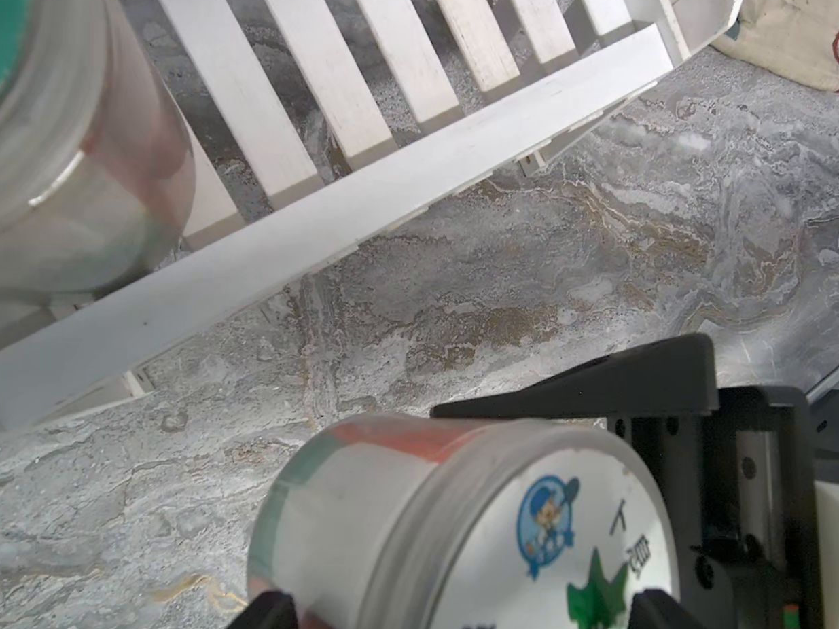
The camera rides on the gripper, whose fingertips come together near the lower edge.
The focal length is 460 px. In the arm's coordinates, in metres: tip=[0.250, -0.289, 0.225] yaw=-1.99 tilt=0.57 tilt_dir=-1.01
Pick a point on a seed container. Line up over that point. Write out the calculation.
Seed container: pixel (501, 585)
Spot straight below the gripper: (465, 619)
Error right in the image ~ 0.003 m
Error up in the image ~ 0.011 m
Image right, in the arm's axes = (cos(yaw), sin(yaw)) = (cos(-1.99), sin(-1.99)) = (-0.407, -0.913)
Image up, in the arm's axes = (-sin(yaw), cos(yaw)) = (0.913, -0.407)
Move = error right * image right + error up * image up = 0.003 * (-0.407, -0.913) + 0.011 * (0.913, -0.407) = (0.009, -0.007) m
New position = tip + move = (0.250, -0.289) + (0.009, -0.007) = (0.259, -0.296) m
Length of the move = sqrt(0.009**2 + (-0.007)**2) = 0.011 m
Lined up to begin with (within 0.02 m)? 0.011 < 0.02, so yes
